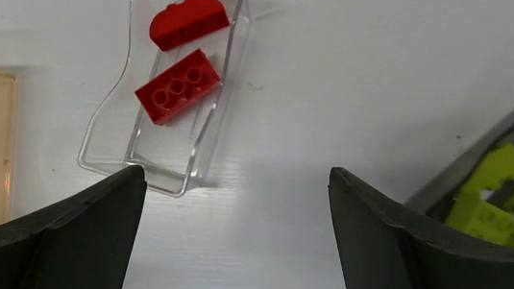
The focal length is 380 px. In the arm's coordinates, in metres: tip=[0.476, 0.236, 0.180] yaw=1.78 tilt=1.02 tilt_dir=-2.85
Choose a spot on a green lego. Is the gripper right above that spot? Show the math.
Green lego: at (502, 164)
Spot straight below the gripper: (270, 180)
Error right in the picture: about 0.164 m
Error up in the picture: about 0.011 m
Picture right, in the arm's axes = (cos(yaw), sin(yaw)) = (cos(1.78), sin(1.78)) = (-0.208, 0.978)
Picture up, in the arm's axes = (-sin(yaw), cos(yaw)) = (-0.978, -0.208)
Move = error right * picture right + error up * picture up = 0.164 * (-0.208, 0.978) + 0.011 * (-0.978, -0.208) = (-0.045, 0.158) m
New position = tip + move = (0.476, 0.236) + (-0.045, 0.158) = (0.431, 0.394) m
Length of the move = sqrt((-0.045)^2 + 0.158^2) = 0.164 m
Lined up (within 0.02 m)? 0.164 >= 0.02, so no
